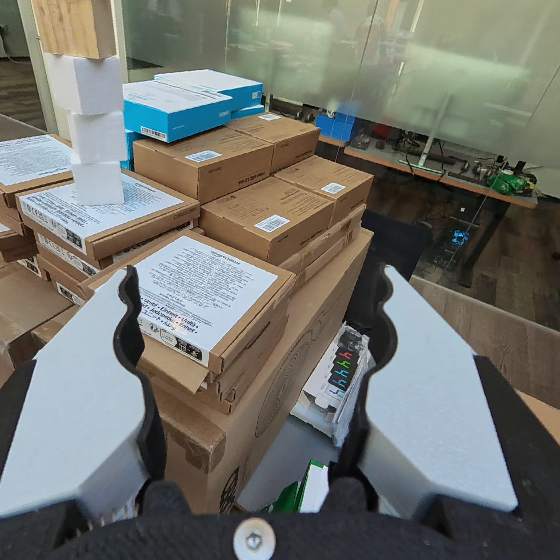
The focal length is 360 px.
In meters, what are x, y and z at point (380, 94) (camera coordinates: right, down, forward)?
(0.601, -1.128, 2.296)

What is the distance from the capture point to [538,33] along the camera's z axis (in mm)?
1851

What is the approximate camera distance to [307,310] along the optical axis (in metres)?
0.561

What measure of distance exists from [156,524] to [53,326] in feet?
1.612

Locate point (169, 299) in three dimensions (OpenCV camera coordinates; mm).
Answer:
(-106, 20, 329)

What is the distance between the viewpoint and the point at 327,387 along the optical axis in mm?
797

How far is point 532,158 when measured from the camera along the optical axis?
2080mm

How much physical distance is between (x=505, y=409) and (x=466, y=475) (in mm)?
20

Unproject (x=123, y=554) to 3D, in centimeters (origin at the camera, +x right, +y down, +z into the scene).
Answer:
(-2.2, 3.8, 4.6)

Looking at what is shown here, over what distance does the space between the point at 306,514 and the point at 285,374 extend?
0.513m

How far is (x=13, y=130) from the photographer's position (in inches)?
145.32

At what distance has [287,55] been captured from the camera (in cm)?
246.0

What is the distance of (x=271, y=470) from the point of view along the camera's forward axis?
2.240 ft

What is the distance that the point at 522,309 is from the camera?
8.555ft

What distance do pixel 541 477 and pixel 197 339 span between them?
26.2cm

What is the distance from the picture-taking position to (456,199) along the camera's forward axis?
2.470 metres

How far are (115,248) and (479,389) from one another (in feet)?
1.208
